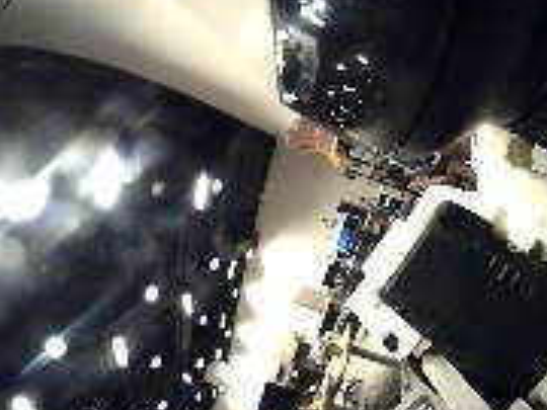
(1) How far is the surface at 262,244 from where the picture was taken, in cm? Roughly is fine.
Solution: about 611 cm
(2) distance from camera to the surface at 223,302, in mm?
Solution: about 5730 mm
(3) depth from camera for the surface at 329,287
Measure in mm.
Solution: about 5080 mm
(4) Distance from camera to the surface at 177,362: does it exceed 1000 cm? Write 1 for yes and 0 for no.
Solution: 0
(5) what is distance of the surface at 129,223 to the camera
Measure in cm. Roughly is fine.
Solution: about 312 cm
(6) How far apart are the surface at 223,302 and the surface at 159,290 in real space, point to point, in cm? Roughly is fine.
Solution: about 231 cm
